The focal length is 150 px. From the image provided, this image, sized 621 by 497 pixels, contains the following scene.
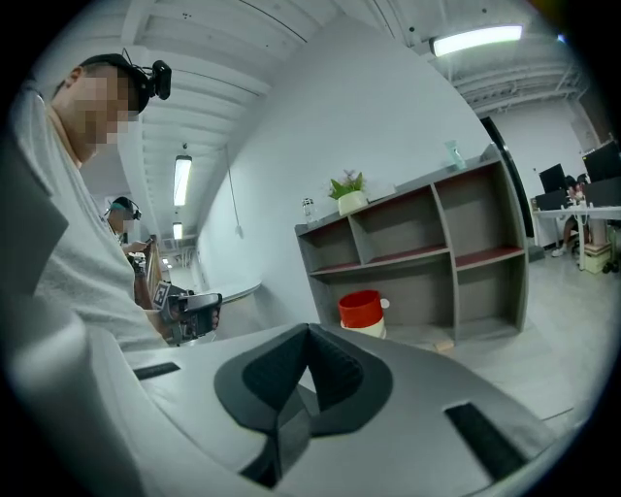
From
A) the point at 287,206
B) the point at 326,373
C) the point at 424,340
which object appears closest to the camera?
the point at 326,373

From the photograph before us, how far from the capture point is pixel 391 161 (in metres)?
0.53

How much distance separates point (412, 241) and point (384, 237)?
4.77 inches

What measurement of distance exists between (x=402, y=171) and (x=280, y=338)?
0.69 m

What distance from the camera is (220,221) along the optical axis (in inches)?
79.35

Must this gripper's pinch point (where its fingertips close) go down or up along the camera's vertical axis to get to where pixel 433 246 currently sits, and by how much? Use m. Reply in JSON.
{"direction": "up", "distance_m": 0.061}

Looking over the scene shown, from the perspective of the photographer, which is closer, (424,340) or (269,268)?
(424,340)

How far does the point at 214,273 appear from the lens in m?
2.74

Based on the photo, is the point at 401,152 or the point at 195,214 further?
the point at 195,214

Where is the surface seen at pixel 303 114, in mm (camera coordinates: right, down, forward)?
(-46, -892, 773)

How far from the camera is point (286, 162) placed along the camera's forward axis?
0.94 meters

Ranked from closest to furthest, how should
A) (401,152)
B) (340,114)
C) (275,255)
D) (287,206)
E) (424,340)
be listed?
(424,340) < (401,152) < (340,114) < (287,206) < (275,255)

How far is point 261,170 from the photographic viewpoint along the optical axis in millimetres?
1156

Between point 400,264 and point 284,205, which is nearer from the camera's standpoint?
point 400,264

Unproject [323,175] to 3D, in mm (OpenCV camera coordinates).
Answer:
(75, -409, 768)

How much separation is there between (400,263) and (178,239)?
5.18 meters

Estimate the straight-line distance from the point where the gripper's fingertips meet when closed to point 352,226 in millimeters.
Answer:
505

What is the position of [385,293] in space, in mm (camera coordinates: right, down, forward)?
(356, 215, 631)

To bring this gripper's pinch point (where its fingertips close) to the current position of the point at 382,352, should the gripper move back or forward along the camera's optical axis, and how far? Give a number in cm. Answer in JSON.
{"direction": "back", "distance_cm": 4.4}

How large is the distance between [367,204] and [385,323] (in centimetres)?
58.3

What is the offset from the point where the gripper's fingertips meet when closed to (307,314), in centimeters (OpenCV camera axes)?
(-1.6, 43.7, 93.0)

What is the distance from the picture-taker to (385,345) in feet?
0.23

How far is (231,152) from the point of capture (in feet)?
5.06

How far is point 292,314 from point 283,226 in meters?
0.71

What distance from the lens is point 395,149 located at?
504mm

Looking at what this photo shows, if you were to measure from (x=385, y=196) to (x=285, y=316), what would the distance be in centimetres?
119.5

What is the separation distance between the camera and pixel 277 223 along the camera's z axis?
1097 mm
